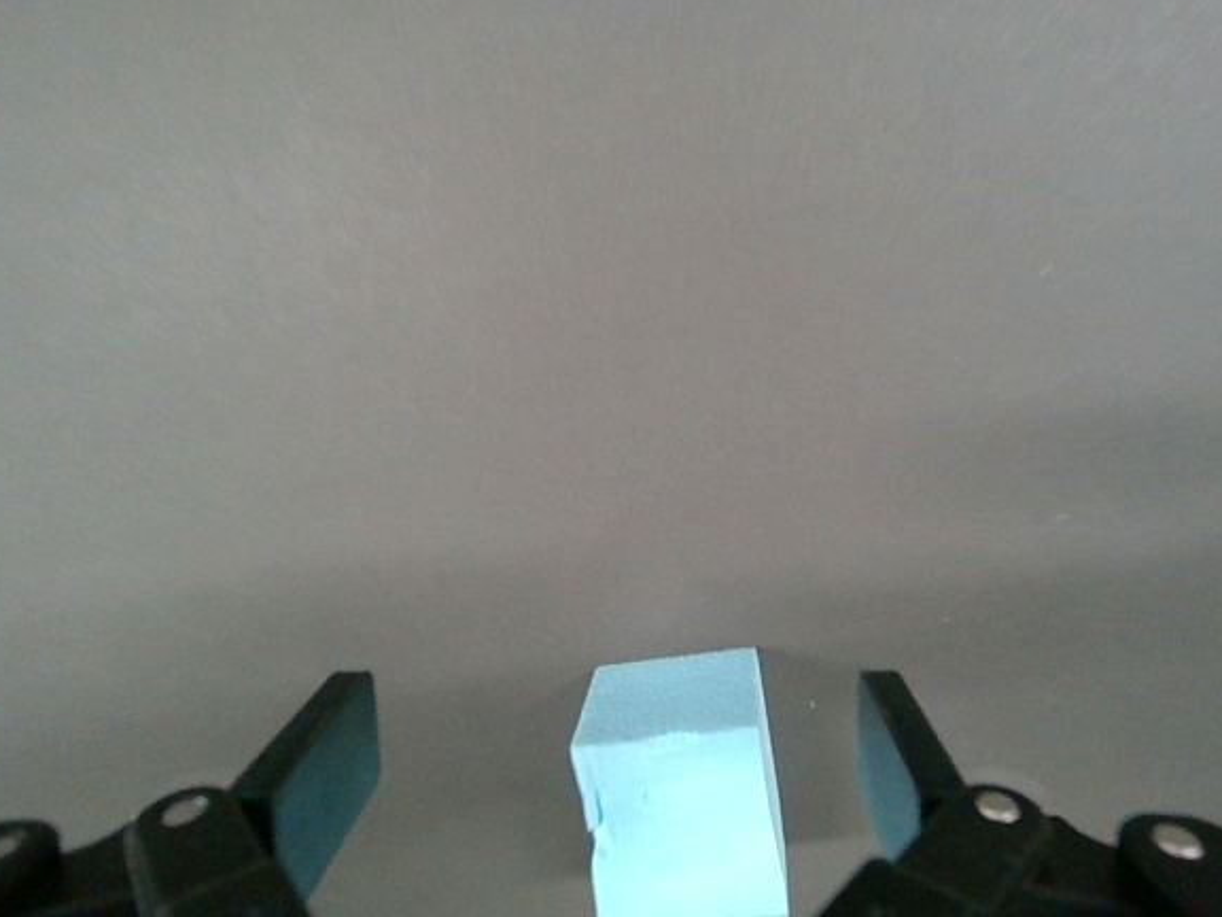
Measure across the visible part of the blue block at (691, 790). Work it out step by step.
Real span ≈ 5.8 cm
Endpoints: (583, 804), (774, 780)
Span in pixels = √((774 - 583)² + (804 - 780)²) = 193 px
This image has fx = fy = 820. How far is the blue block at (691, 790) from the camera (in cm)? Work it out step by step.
Distance from the camera = focal length · real span / span in pixels = 820 · 5.8 / 193 = 24.6 cm
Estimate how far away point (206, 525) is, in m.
0.301
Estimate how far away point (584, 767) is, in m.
0.245
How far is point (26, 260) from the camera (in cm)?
29.3
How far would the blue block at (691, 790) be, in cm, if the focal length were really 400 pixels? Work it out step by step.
Distance from the camera = focal length · real span / span in pixels = 400 · 5.8 / 193 = 12.0 cm
